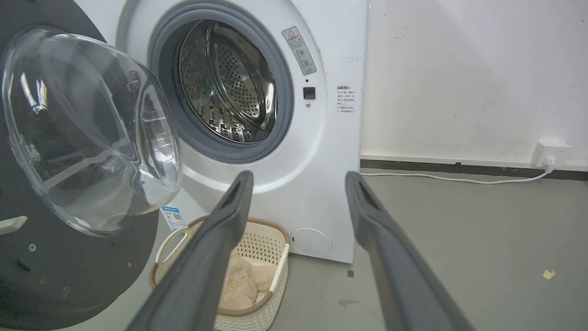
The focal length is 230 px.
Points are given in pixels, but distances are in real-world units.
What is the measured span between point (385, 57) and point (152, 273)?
0.951m

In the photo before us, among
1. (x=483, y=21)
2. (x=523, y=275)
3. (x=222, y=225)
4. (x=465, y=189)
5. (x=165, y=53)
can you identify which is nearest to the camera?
(x=222, y=225)

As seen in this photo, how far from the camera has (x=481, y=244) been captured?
26.10 inches

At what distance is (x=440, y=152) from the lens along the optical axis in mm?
937

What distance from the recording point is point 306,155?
1.627 feet

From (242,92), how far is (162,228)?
57.2 cm

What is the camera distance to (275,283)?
457 mm

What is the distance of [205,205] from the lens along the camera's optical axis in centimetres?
65.6

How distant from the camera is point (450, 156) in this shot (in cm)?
93.2

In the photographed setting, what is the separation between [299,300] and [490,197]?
771mm

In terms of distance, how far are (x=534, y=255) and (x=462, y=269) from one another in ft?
0.711

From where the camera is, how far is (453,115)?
85.4 cm

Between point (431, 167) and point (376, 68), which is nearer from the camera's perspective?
point (376, 68)

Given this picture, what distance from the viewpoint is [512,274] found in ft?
1.876

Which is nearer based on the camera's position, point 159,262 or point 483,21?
point 159,262

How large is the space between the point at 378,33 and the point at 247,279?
2.845 ft

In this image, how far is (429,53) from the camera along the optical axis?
0.777m

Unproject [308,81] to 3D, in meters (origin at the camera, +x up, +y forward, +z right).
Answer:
(0.154, 0.419, 0.026)

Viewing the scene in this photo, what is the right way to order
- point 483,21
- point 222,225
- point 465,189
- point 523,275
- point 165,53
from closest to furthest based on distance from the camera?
1. point 222,225
2. point 165,53
3. point 523,275
4. point 483,21
5. point 465,189

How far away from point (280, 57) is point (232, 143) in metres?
0.256

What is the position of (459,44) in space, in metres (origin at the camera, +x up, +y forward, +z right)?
(0.397, 0.739, 0.542)

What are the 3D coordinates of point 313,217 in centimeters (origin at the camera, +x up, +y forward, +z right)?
(-12.6, 56.5, 4.8)

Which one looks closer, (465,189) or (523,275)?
(523,275)
